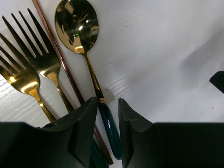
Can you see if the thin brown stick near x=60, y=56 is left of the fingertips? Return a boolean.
true

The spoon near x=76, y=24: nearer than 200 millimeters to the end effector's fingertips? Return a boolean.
true

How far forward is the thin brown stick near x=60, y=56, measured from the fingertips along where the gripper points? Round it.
Roughly 2 centimeters.

